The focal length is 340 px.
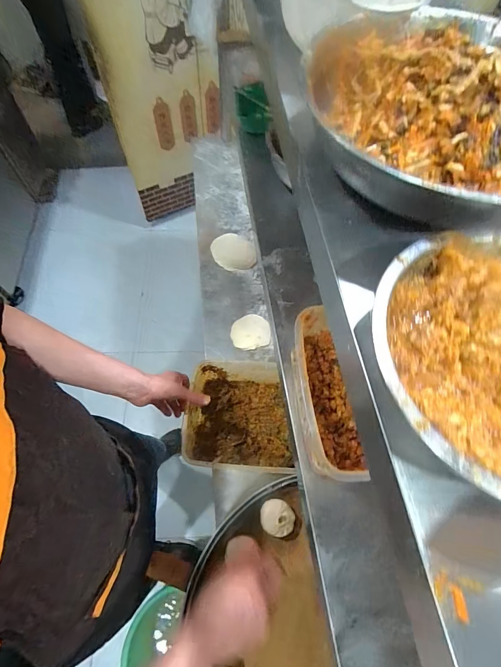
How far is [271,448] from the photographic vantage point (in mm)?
678

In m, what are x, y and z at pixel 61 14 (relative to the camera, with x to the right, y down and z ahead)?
(-0.592, -1.003, 1.080)

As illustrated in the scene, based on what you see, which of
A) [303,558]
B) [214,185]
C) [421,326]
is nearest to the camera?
[421,326]

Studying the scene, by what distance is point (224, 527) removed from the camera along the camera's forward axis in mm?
599

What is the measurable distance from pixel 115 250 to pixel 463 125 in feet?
5.06

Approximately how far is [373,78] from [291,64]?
0.330 ft

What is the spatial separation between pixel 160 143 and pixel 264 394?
39.48 inches

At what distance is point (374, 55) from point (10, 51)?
167.7 centimetres

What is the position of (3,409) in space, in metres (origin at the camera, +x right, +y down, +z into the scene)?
(-0.216, 0.066, 0.302)

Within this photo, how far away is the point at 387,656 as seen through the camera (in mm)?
362

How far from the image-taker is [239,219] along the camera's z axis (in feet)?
3.11

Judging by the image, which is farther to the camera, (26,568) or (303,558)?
(303,558)

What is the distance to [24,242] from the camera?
4.546 ft

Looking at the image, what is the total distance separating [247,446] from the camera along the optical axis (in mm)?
702

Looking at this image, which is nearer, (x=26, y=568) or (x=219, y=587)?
(x=26, y=568)

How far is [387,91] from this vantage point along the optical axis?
0.30 m

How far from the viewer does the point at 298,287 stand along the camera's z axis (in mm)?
563

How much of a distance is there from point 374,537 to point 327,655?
10.37 inches

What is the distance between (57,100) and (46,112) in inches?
3.02

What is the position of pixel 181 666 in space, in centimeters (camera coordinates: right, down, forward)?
(-7.6, 36.8, 37.9)

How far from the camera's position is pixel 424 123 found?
0.893 ft

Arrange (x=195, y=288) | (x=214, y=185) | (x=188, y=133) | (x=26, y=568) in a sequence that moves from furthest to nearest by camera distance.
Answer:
(x=195, y=288)
(x=188, y=133)
(x=214, y=185)
(x=26, y=568)

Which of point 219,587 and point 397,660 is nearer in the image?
point 397,660
